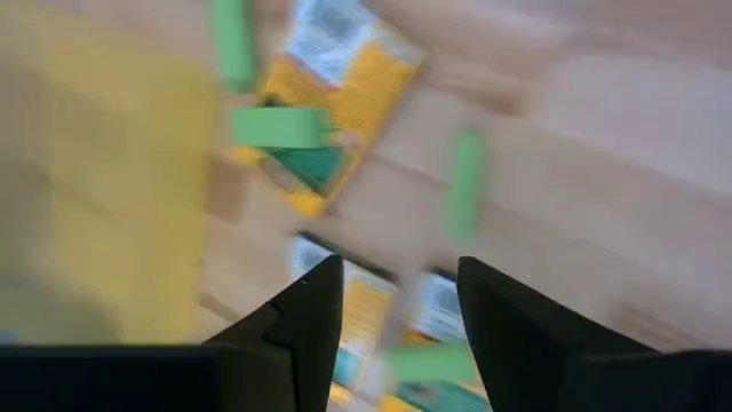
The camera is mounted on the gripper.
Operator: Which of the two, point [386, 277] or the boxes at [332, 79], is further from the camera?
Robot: Probably point [386, 277].
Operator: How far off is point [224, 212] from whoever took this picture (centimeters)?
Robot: 26.7 centimeters or so.
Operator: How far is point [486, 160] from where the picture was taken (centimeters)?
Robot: 19.1 centimeters or so.
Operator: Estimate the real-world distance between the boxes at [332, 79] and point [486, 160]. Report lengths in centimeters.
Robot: Roughly 9.2 centimeters.
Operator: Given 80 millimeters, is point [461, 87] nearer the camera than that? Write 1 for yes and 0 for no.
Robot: 0
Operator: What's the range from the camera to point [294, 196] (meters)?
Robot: I'd say 0.228 meters.
